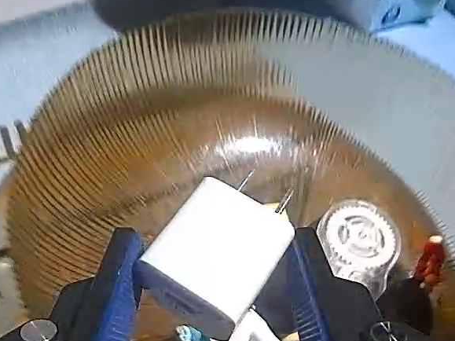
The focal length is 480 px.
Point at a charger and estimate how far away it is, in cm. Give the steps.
Location: (217, 261)
Endpoints: (169, 221), (263, 286)
Size in the image = √((263 − 169)² + (286 − 221)²) = 114 px
Real size ≈ 2.6 cm
Distance = focal length × real size / size in the image = 480 × 2.6 / 114 = 10.9 cm
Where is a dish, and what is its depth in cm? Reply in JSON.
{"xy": [280, 96], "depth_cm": 31.8}
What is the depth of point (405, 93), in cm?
29.3
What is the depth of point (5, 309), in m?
0.201
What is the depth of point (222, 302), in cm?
10.1
